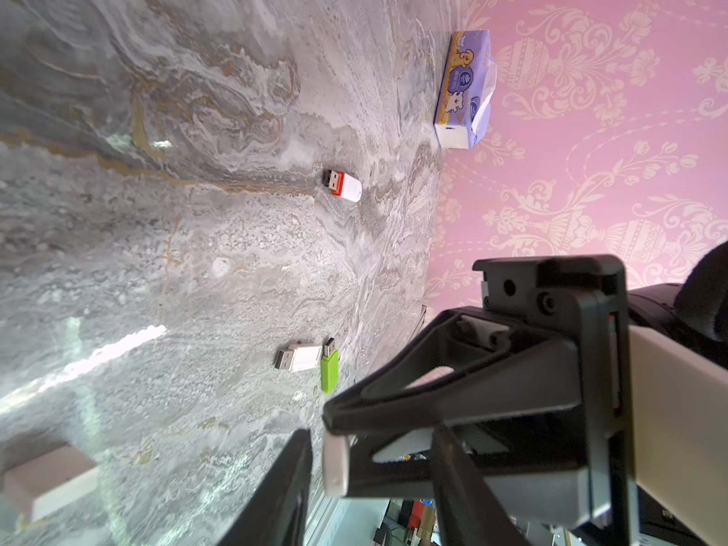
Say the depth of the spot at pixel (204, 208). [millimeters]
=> 140 millimeters
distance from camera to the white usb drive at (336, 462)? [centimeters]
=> 9.3 centimeters
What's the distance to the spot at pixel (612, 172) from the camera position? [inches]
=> 22.6 inches
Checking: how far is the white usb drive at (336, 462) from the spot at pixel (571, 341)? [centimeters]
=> 8.1 centimeters
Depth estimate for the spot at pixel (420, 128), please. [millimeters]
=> 421 millimeters
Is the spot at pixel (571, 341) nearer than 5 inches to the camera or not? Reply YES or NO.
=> YES
